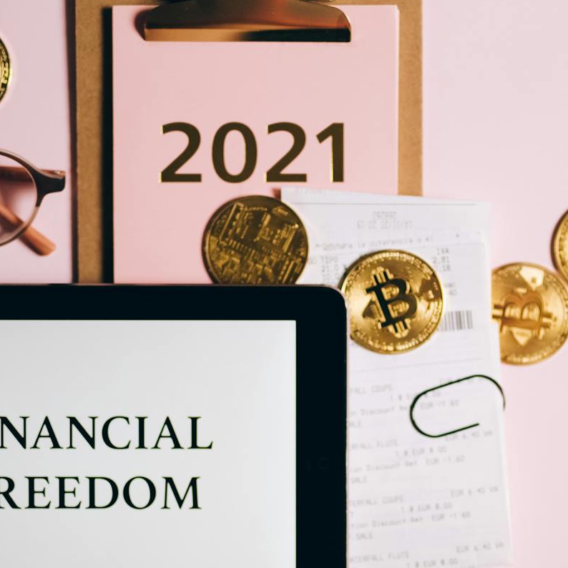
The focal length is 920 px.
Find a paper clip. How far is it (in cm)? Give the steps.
Pixel: (446, 385)
Edges: (410, 423), (499, 383)
Size in pixels = √((499 - 410)² + (423 - 383)²) = 98 px
True size ≈ 3.8 cm
Depth = focal length × true size / size in pixels = 920 × 3.8 / 98 = 35.7 cm
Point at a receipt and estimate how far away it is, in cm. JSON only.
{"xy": [414, 398], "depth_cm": 35.8}
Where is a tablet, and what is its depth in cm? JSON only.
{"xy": [84, 461], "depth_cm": 34.9}
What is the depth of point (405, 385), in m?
0.358
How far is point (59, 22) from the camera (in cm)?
35.4
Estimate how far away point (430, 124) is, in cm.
35.5
